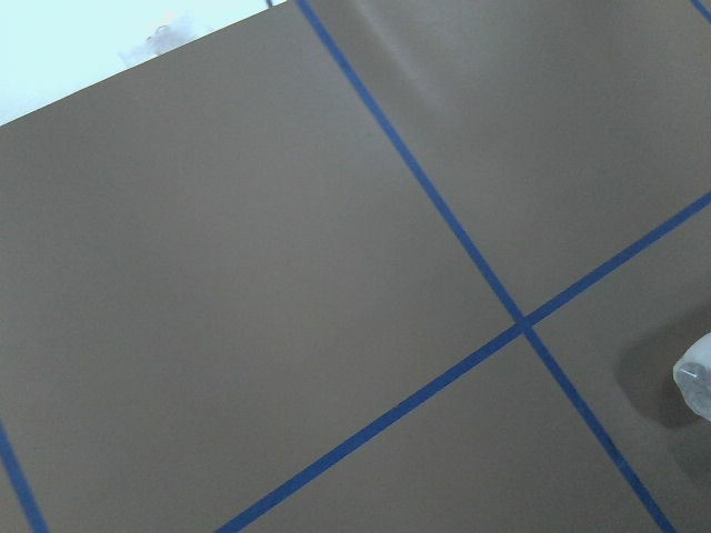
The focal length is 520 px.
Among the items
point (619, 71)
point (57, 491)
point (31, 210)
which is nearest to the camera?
point (57, 491)

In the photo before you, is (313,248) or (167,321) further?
(313,248)

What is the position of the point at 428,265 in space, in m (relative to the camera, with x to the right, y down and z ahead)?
(0.066, -0.002, 0.466)

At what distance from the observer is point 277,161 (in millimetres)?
482

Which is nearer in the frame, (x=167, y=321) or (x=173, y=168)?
(x=167, y=321)

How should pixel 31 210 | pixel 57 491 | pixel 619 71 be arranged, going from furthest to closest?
pixel 619 71 > pixel 31 210 > pixel 57 491

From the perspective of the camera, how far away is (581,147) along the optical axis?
51.6cm

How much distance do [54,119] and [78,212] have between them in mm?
97

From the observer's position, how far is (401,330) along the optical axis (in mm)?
448

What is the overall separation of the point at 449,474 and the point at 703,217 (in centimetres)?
35.6

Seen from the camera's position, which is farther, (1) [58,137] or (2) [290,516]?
(1) [58,137]

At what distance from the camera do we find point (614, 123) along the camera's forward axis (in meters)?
0.528

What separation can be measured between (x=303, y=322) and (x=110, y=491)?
0.195 m

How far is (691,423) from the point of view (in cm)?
44.8

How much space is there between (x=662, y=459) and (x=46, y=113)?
2.062 ft

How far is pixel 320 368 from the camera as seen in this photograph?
1.418 ft

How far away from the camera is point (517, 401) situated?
1.441 feet

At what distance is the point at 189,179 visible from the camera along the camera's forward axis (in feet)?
1.538

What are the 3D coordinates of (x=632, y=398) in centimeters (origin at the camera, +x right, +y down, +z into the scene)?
(24.2, 11.3, 44.9)

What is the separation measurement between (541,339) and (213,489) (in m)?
0.301

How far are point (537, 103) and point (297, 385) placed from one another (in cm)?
36.7

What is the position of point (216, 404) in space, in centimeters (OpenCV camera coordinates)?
(-11.3, 11.0, 41.7)

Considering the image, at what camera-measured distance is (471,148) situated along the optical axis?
50.5 cm
